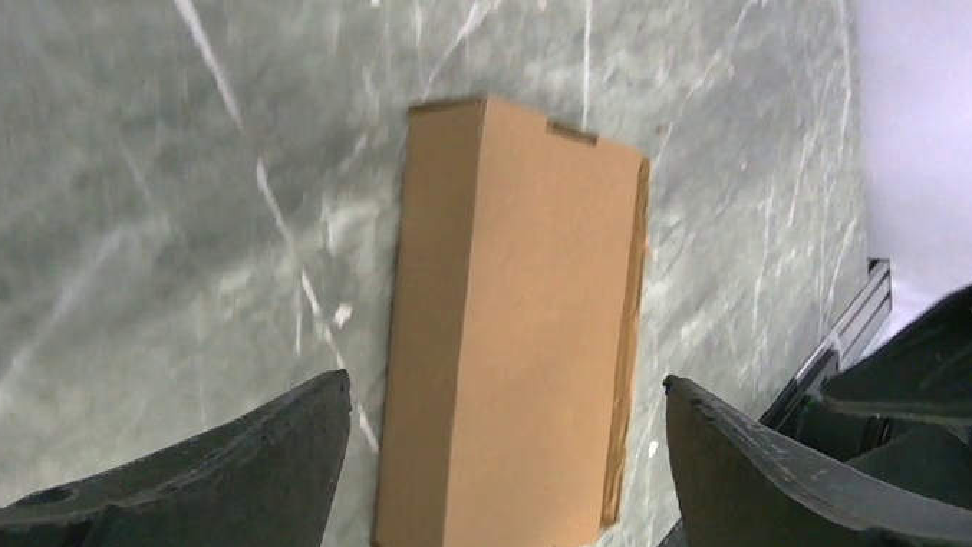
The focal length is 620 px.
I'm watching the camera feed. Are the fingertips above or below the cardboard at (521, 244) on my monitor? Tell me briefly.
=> In the photo, the fingertips are below the cardboard at (521, 244).
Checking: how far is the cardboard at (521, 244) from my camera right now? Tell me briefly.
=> It's roughly 23.3 cm from the lens.
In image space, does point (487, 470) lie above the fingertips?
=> No.
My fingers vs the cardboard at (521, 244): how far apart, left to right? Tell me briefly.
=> Should be 0.2 cm right.
